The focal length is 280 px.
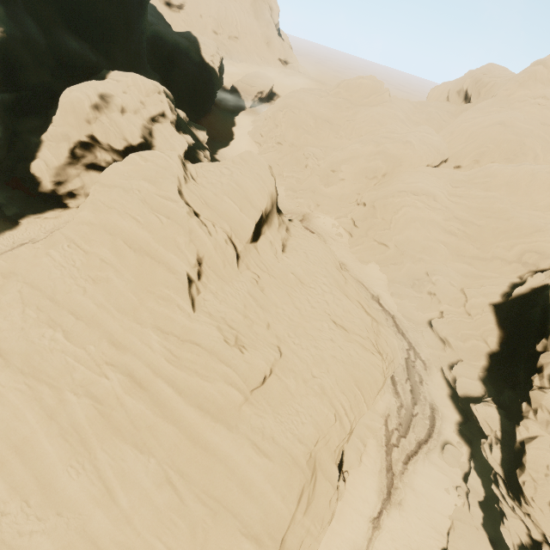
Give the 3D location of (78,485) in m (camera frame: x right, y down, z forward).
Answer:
(-7.75, 8.30, 10.86)

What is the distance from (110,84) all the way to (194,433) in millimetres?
34074

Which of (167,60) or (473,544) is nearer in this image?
(473,544)

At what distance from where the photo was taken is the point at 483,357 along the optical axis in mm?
23062

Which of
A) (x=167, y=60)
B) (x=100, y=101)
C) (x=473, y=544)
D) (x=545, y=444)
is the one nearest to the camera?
(x=545, y=444)

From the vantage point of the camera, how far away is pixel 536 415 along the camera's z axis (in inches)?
592

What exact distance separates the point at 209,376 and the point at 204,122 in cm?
5355

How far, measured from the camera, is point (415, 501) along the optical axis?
19875mm

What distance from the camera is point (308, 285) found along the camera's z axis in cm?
2034

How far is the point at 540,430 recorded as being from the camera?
1457 cm

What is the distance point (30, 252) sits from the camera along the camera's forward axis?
15867mm

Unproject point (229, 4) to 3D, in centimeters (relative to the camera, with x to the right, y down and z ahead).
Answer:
(-1233, -7383, 7512)

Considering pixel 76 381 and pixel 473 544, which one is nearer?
pixel 76 381

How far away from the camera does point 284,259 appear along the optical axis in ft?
68.0

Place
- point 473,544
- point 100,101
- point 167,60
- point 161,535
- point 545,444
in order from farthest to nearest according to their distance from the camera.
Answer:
point 167,60, point 100,101, point 473,544, point 545,444, point 161,535

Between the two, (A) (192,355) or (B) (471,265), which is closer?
(A) (192,355)

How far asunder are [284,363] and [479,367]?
62.4 ft

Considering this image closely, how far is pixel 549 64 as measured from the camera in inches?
1377

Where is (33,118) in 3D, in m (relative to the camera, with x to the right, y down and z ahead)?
(-25.21, -16.34, 28.66)

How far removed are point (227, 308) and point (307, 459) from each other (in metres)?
8.15

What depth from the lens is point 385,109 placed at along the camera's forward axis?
40.5 metres

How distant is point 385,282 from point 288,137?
28.5 m

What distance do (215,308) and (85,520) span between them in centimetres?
953
